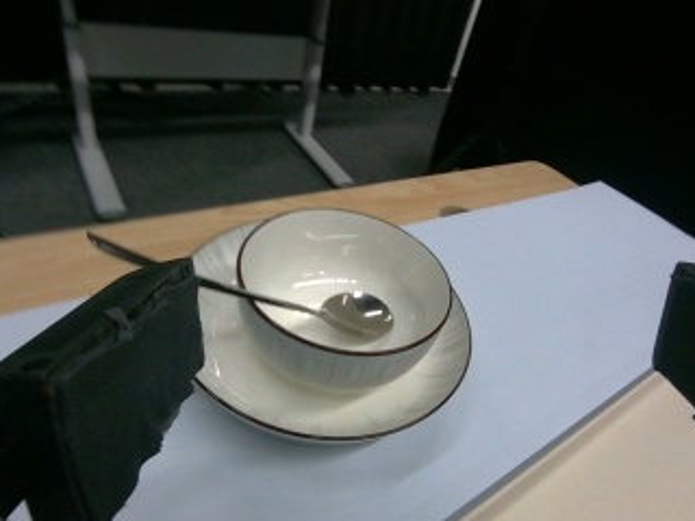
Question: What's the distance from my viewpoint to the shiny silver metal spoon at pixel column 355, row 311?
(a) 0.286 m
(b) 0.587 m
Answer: (a) 0.286 m

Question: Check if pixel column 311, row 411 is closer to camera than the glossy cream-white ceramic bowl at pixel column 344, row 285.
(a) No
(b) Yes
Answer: (b) Yes

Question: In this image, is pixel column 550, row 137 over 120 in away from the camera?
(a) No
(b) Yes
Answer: (a) No

